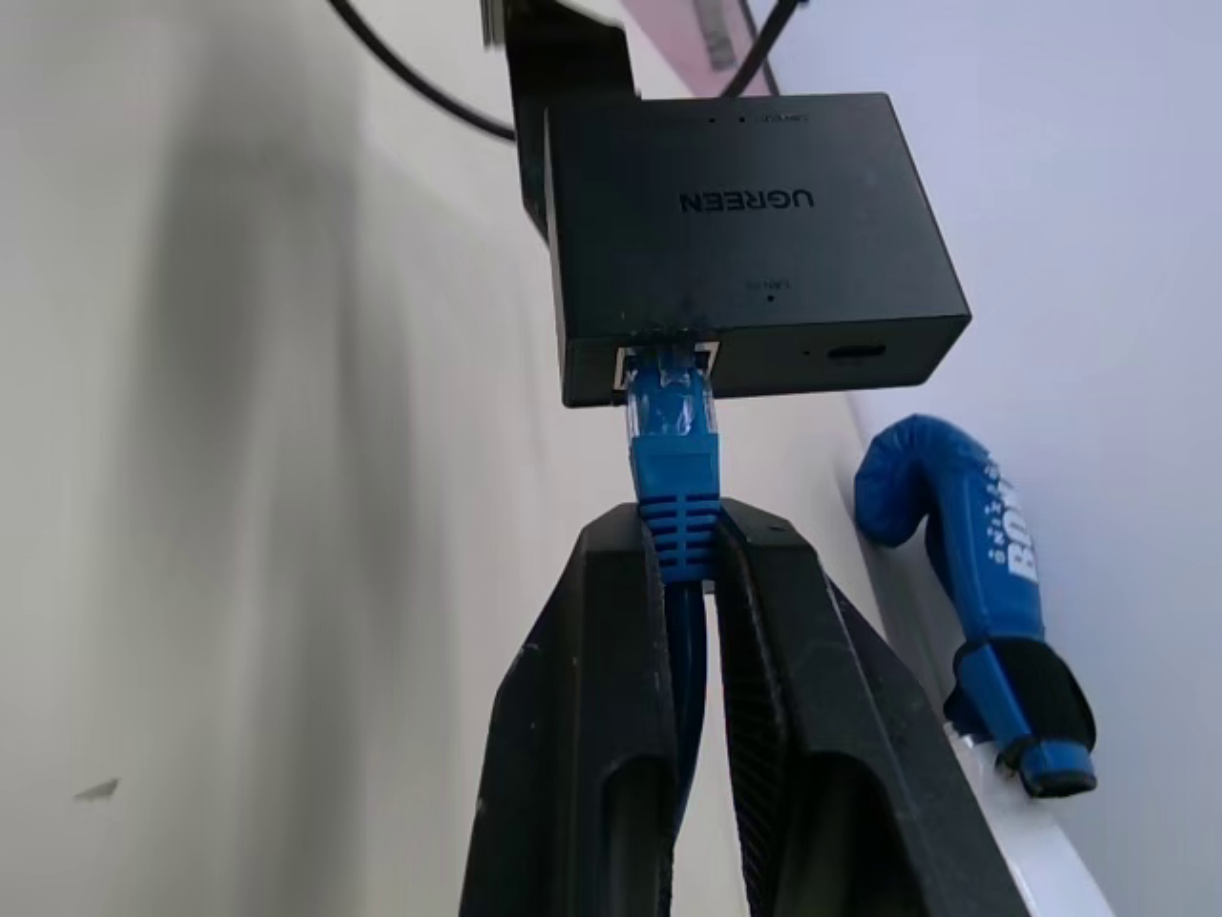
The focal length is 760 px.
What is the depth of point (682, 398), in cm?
10.5
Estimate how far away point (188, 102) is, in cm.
22.2
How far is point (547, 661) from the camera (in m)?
0.070
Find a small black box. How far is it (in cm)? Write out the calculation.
Position in the image: (757, 228)
Opposite edges: (552, 255), (937, 231)
Apparent span = √((937 − 552)² + (255 − 231)²) = 386 px
Actual span ≈ 5.9 cm
Depth = focal length × actual span / apparent span = 760 × 5.9 / 386 = 11.6 cm
